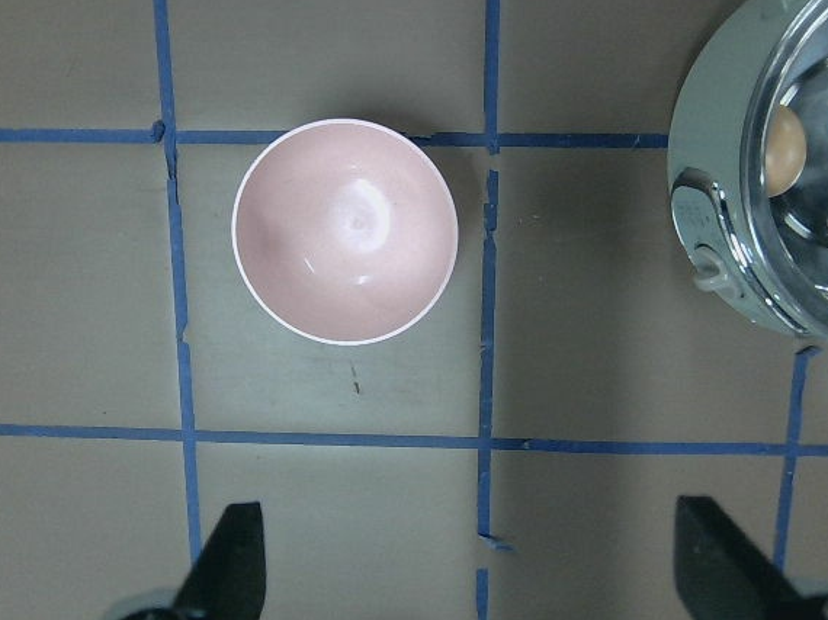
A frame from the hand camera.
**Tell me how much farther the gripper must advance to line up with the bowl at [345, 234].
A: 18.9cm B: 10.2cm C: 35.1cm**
C

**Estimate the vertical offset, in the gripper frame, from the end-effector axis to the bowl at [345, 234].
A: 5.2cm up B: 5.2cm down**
A

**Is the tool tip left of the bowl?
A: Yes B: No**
B

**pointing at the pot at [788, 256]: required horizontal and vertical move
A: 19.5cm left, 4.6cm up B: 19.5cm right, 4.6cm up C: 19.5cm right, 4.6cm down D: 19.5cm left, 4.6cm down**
B

